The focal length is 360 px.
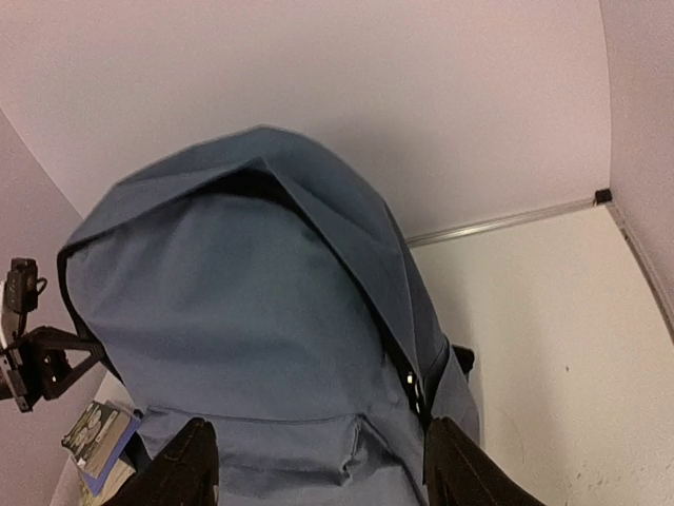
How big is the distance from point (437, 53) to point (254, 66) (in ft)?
0.89

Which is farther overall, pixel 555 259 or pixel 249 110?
pixel 249 110

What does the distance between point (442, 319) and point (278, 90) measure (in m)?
0.42

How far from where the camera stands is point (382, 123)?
0.53m

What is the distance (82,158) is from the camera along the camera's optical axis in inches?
26.22

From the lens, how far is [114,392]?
0.69m

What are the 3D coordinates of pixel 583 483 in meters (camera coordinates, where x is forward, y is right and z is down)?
(0.259, 0.263, 0.237)

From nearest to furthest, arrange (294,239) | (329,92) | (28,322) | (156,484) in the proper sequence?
(156,484), (294,239), (329,92), (28,322)

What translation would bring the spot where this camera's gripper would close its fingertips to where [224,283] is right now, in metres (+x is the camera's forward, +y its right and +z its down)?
(0.114, -0.064, -0.034)

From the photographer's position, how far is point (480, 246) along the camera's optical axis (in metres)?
0.56

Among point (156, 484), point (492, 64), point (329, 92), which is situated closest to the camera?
point (156, 484)

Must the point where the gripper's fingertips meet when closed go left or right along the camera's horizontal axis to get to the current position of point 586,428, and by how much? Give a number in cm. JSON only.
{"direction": "right", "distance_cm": 28.0}

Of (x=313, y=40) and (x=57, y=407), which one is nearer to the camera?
(x=313, y=40)

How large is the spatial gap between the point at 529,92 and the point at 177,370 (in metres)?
0.56

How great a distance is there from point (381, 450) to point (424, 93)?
0.46 meters

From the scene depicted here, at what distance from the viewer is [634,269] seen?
392mm

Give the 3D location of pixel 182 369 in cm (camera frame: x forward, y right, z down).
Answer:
(24.4, -10.8, 8.5)

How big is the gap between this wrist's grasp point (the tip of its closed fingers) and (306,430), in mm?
147

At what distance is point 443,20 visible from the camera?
1.319 feet

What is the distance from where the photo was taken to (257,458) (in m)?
0.24

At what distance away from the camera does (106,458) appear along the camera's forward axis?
0.45 metres

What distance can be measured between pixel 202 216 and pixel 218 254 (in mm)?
25

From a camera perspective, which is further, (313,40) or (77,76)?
(77,76)

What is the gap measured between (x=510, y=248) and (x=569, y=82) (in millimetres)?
277

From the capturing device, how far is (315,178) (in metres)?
0.21

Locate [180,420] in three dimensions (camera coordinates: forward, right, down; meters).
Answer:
(0.262, -0.123, 0.137)

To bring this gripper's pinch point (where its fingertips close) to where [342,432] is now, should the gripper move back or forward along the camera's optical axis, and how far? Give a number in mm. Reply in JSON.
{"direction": "forward", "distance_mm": 120}
